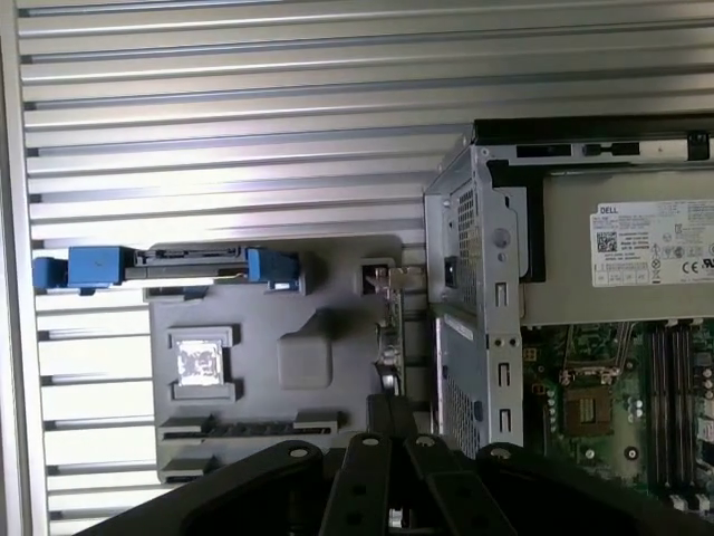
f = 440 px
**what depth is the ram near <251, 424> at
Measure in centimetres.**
36.9 cm from the camera.

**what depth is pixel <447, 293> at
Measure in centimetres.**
Maybe 34.7 cm.

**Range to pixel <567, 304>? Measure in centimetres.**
That's 22.3 cm.

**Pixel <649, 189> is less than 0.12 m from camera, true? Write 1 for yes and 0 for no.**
0

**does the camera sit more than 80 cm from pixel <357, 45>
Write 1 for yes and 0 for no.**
0

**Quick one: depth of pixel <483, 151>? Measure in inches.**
It's roughly 8.3 in from the lens.

